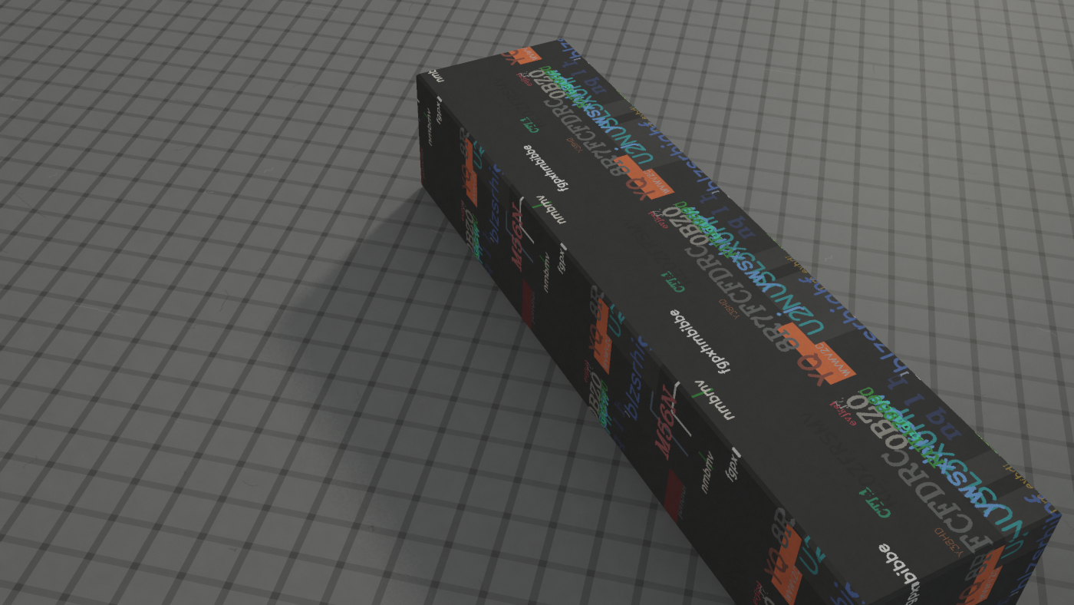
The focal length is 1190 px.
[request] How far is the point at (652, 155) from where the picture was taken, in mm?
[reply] About 315 mm.
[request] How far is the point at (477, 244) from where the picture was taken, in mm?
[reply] About 339 mm.
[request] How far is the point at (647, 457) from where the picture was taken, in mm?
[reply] About 278 mm.
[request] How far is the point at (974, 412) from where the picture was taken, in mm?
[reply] About 304 mm.
